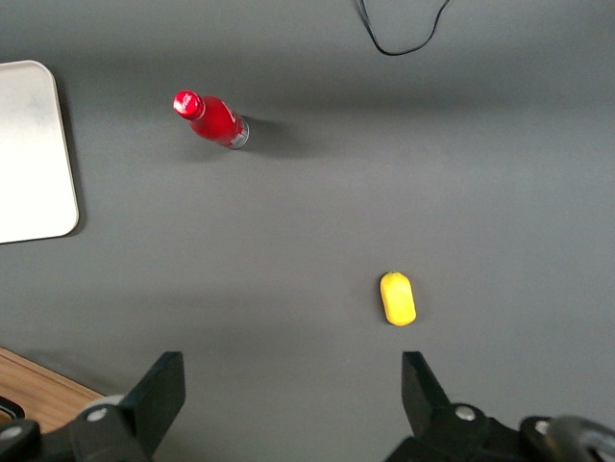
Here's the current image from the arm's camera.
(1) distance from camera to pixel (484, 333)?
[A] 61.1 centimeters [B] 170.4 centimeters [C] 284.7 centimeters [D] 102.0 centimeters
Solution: [A] 61.1 centimeters
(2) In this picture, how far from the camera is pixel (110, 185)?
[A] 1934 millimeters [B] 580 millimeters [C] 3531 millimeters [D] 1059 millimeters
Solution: [B] 580 millimeters
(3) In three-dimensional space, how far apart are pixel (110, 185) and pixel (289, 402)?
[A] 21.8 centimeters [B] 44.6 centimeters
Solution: [B] 44.6 centimeters
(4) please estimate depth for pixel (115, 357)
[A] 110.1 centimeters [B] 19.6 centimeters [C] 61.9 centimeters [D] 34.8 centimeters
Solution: [C] 61.9 centimeters
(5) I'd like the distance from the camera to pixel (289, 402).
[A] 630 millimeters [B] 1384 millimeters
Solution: [A] 630 millimeters
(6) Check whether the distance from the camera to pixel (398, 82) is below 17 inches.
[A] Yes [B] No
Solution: [B] No
